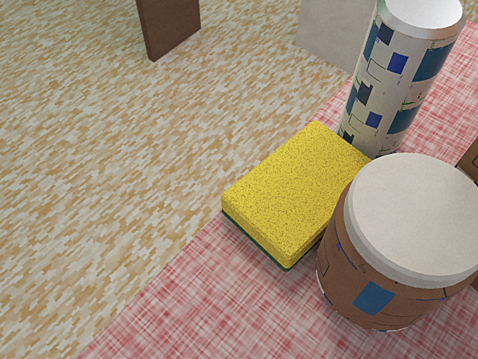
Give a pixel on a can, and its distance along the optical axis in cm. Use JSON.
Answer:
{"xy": [397, 70], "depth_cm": 26.3}

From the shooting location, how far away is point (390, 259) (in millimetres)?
205

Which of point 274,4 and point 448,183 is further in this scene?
point 274,4

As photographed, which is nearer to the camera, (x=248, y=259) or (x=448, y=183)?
(x=448, y=183)

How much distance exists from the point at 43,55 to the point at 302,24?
1065 mm

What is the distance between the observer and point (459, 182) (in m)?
0.229

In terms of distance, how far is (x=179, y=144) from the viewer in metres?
1.492

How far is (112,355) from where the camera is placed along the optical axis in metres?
0.269

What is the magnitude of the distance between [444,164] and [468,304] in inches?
4.56

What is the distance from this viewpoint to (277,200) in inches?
11.88

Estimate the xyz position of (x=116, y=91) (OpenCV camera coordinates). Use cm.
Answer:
(-47.5, -33.9, 162.8)

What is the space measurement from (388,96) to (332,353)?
172 mm

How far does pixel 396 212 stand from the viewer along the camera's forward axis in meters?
0.219

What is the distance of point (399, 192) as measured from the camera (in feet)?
0.739

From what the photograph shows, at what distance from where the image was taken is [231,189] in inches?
12.07

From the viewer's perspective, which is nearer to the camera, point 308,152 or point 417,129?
point 308,152

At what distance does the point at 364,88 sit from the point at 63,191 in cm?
128.4

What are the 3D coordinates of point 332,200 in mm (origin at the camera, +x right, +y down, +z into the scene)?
(67, 15, 302)
